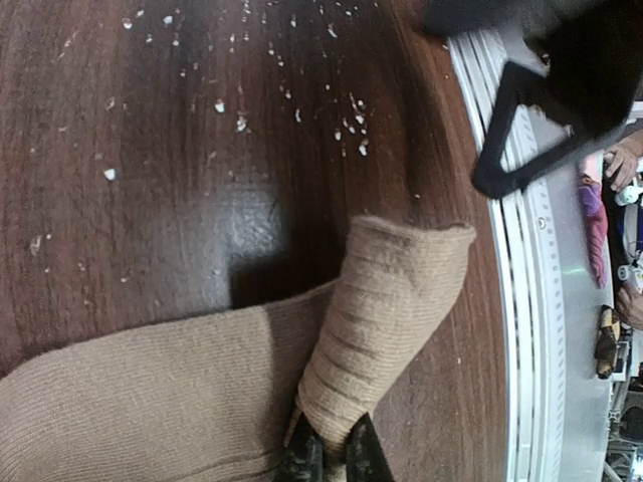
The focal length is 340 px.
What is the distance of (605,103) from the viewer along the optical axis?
0.349ft

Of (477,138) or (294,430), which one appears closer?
(294,430)

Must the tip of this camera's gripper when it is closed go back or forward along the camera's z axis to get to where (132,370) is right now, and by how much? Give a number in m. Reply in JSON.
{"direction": "back", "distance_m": 0.020}

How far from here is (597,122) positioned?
0.11 m

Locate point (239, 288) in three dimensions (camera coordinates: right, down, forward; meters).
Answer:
(-0.027, 0.011, 0.097)

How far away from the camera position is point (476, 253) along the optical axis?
0.591 feet

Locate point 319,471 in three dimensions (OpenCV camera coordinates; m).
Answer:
(-0.002, 0.051, 0.067)

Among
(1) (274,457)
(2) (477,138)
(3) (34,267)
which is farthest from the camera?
(2) (477,138)

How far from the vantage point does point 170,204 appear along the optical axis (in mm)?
88

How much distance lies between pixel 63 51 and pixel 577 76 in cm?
20.3

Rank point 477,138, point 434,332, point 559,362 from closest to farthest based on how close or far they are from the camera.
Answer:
point 434,332 → point 477,138 → point 559,362

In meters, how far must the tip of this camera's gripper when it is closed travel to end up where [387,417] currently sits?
0.04

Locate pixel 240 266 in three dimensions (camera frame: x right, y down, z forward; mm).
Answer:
(-27, 5, 99)

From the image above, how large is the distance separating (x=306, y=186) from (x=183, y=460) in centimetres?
9.6

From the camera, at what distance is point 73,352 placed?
65mm

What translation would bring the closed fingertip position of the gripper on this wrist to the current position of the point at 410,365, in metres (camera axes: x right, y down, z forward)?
(0.033, -0.004, 0.042)

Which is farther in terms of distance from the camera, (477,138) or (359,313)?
(477,138)

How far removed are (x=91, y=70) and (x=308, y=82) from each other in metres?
0.08

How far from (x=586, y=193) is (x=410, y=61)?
357 mm

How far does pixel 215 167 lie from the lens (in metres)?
0.10

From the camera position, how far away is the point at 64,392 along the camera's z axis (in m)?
0.06

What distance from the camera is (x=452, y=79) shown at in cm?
20.0

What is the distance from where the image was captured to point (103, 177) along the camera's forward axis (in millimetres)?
77

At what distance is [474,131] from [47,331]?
24.2 cm

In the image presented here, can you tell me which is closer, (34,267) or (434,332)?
(34,267)

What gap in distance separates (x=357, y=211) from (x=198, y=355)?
0.08 metres

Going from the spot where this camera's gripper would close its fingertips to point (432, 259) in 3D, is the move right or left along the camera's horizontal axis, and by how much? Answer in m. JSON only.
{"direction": "right", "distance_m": 0.022}
